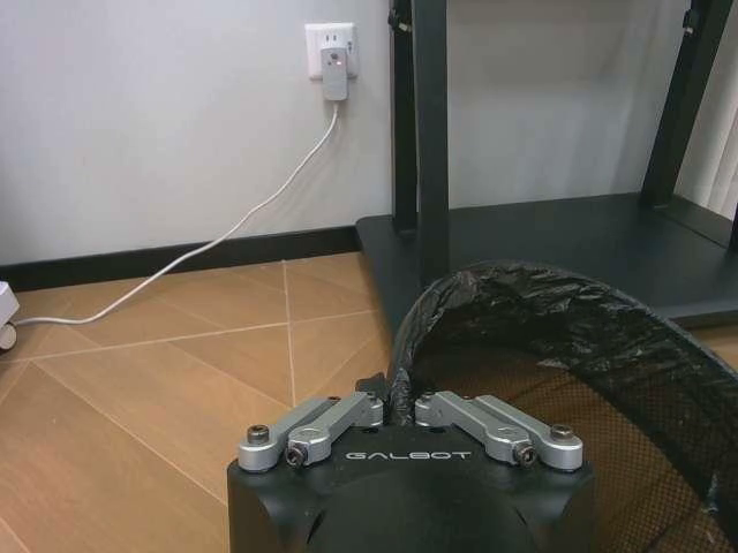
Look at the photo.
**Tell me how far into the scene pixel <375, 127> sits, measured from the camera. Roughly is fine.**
0.86 meters

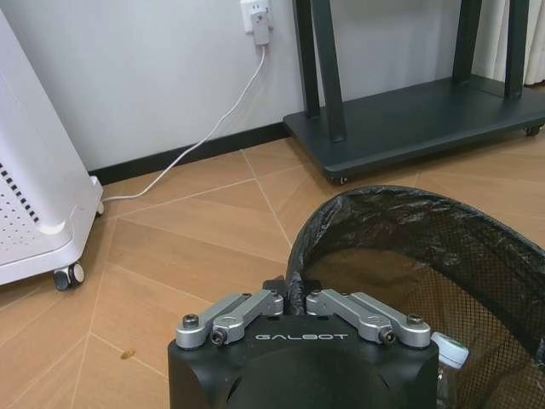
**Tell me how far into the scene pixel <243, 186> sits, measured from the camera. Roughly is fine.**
0.95 meters

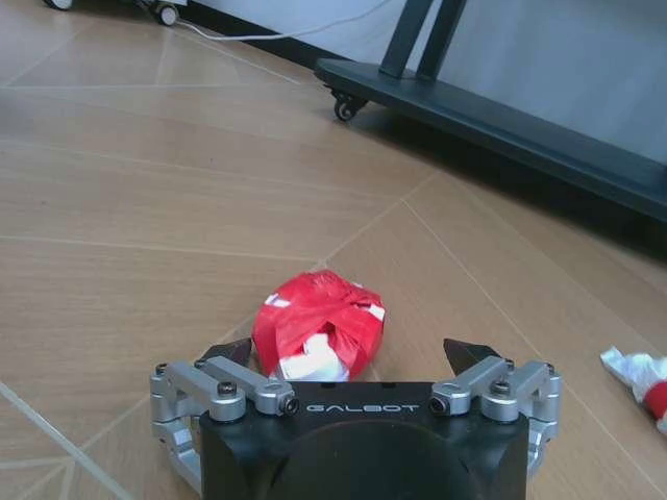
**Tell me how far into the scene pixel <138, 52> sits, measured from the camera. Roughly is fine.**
0.73 meters

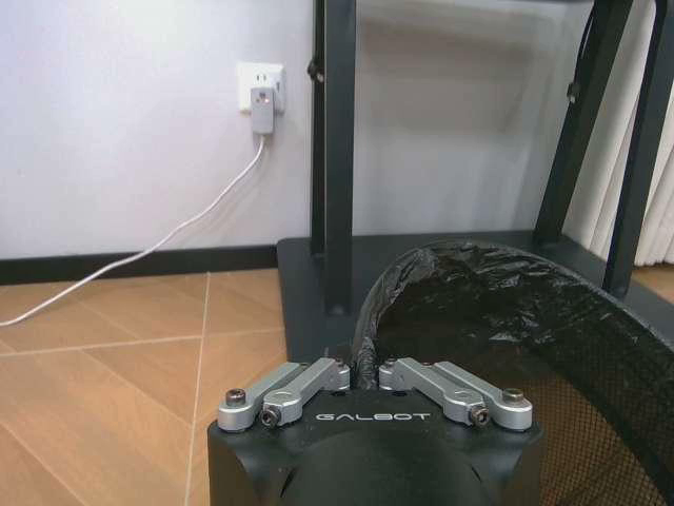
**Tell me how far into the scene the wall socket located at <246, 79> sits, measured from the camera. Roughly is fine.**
0.77 meters

